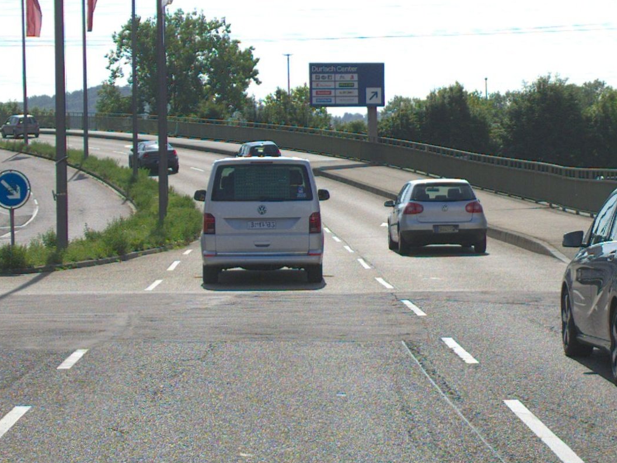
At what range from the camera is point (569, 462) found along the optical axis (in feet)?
35.7

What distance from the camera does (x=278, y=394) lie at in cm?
1419

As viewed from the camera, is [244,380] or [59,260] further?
[59,260]

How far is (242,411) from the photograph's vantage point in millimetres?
13207

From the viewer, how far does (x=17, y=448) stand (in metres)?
11.3

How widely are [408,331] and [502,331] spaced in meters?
0.92

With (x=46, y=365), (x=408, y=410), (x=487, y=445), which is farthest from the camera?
(x=46, y=365)

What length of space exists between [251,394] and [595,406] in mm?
2468

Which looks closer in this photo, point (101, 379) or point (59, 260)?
point (101, 379)

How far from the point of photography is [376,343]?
60.9ft

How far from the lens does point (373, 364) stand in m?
16.4

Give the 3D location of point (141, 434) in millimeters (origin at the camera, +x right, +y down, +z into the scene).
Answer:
(-1009, 1214, 12096)

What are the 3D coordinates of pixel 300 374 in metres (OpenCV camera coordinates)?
(-0.06, 1.11, 15.67)

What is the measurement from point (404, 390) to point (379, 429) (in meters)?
2.27

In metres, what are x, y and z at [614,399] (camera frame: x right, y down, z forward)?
(2.11, 1.15, 13.77)

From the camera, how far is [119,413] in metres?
13.2

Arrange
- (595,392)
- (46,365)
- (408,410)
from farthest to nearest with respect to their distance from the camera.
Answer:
(46,365), (595,392), (408,410)

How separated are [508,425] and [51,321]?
9.38 meters

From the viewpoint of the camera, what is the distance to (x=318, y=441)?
11.8 metres

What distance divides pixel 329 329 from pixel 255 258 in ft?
31.1

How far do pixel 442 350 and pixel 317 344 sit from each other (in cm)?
122

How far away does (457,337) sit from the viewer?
19100mm

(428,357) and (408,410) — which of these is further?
(428,357)
